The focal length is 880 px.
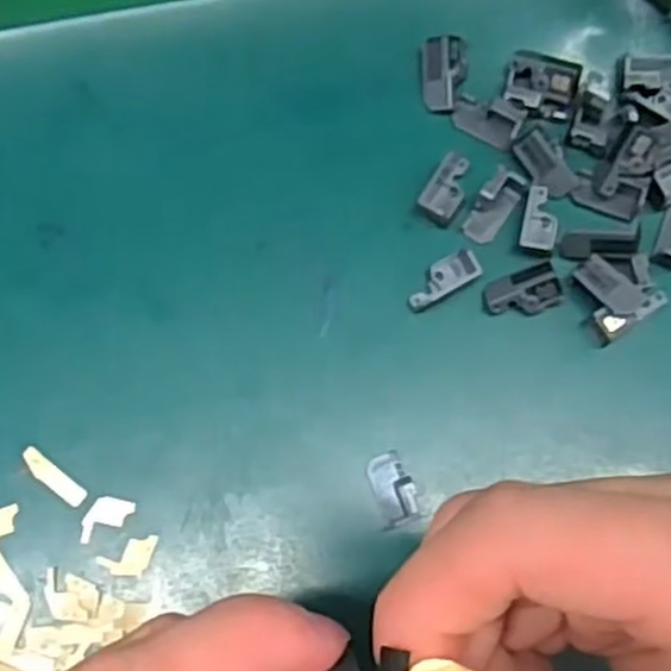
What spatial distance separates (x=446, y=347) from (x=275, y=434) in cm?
5.7

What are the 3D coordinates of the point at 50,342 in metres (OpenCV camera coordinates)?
(-0.084, 0.002, 0.263)

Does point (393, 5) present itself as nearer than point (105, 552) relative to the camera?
No

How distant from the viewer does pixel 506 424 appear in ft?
0.852

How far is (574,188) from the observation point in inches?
10.73

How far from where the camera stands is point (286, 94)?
283mm

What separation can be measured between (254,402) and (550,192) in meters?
0.111

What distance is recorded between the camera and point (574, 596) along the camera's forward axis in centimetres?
13.4

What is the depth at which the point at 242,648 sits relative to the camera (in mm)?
141

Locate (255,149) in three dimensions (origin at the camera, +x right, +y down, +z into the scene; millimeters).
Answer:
(-24, -57, 279)

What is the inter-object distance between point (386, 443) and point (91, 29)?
6.20 inches

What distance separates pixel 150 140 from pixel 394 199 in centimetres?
7.7

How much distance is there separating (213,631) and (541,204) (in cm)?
17.9

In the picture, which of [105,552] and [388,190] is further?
[388,190]

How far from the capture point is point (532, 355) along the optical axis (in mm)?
264

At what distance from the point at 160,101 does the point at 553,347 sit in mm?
143

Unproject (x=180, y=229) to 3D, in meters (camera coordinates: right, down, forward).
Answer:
(-0.047, -0.032, 0.273)

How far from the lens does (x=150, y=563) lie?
0.247 meters

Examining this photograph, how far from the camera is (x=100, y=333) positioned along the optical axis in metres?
0.264

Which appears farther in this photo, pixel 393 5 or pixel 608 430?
pixel 393 5

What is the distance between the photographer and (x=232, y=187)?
277 mm
